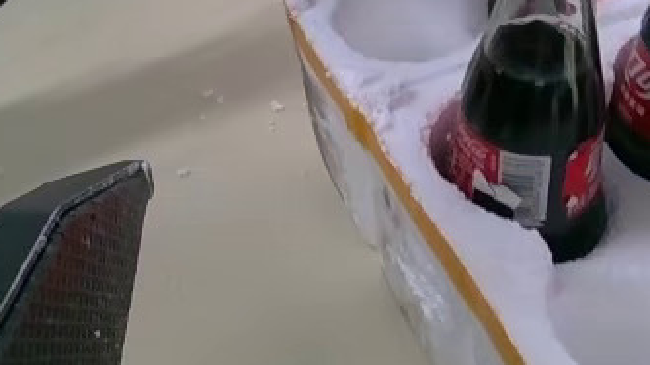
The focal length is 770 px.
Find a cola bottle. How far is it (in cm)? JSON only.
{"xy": [526, 139], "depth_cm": 24.6}
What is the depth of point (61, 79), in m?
0.481
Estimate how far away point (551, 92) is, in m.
0.238
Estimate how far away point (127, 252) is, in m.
0.091
